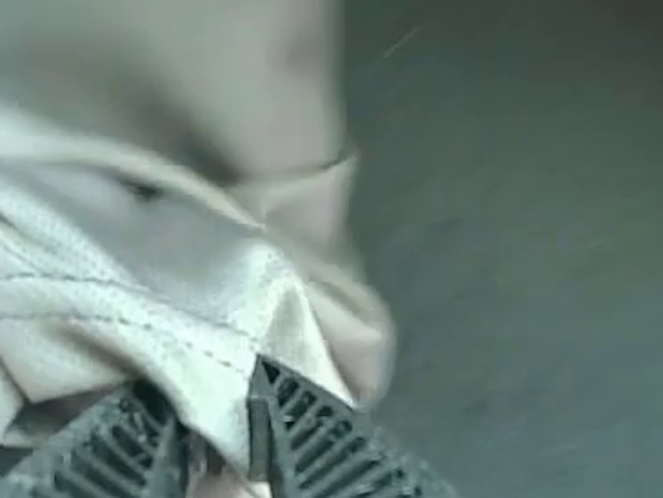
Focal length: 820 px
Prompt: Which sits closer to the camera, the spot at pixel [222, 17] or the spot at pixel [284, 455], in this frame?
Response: the spot at pixel [284, 455]

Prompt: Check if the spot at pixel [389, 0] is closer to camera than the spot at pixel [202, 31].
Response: no

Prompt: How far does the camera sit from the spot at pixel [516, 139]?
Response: 10.5 inches

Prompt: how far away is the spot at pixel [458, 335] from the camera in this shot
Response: 10.3 inches

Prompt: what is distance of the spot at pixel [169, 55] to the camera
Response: 7.3 inches

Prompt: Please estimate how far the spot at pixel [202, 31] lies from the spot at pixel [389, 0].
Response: 3.6 inches

